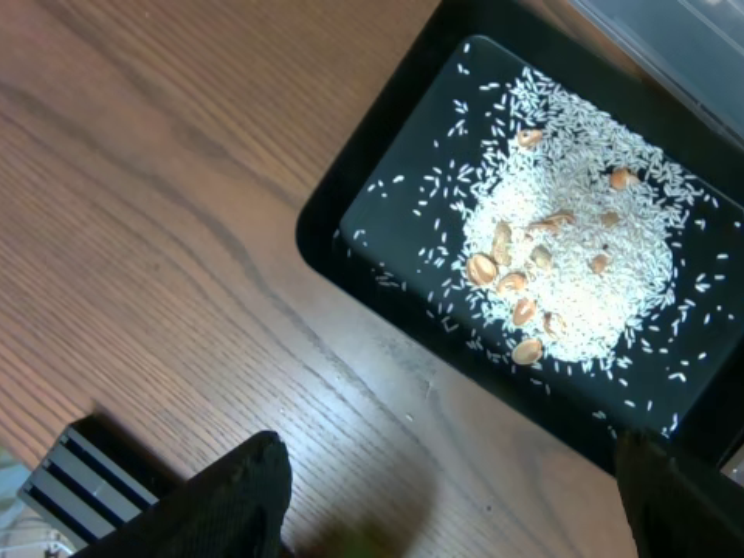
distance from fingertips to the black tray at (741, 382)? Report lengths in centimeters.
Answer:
Distance is 26.6 cm.
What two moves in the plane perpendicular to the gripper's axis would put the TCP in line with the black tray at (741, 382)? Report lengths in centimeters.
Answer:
Move 17.4 cm right and 11.1 cm down.
